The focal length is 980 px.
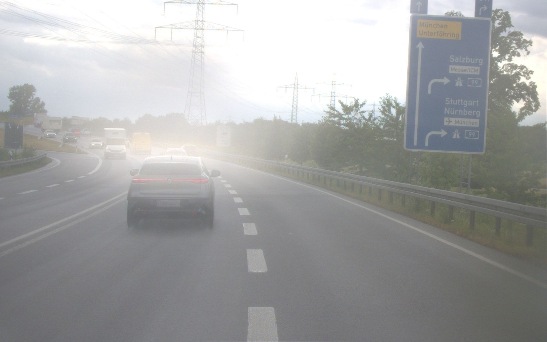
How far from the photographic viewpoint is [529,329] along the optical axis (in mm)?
8770

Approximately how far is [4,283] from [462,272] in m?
5.86

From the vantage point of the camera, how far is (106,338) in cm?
809

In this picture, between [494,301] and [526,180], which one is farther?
[526,180]

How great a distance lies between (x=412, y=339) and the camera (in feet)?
26.6

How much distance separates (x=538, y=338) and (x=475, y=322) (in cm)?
86

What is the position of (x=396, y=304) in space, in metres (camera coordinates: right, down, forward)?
(1.29, 1.41, 10.13)

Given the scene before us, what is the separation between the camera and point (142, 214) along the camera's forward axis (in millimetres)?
18597

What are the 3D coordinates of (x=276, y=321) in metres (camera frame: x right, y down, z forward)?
(0.04, 1.42, 9.06)

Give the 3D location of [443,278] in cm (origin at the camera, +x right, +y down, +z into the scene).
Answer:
(216, 139, 1228)

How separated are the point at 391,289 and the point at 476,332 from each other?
2533 millimetres

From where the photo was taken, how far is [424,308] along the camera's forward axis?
9843 millimetres

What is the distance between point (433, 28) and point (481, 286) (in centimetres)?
2238

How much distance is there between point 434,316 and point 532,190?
29.3m

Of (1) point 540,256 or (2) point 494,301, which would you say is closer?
(2) point 494,301

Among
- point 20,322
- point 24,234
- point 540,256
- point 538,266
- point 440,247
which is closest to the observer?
point 20,322

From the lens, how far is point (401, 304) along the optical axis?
10.2 metres

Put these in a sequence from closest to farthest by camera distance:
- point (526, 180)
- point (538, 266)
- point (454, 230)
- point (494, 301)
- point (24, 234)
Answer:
point (494, 301), point (538, 266), point (24, 234), point (454, 230), point (526, 180)

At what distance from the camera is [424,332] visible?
28.0 ft

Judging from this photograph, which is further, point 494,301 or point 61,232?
point 61,232

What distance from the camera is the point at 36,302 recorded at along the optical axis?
1021 cm

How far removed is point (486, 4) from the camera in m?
33.1

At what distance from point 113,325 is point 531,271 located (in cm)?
654
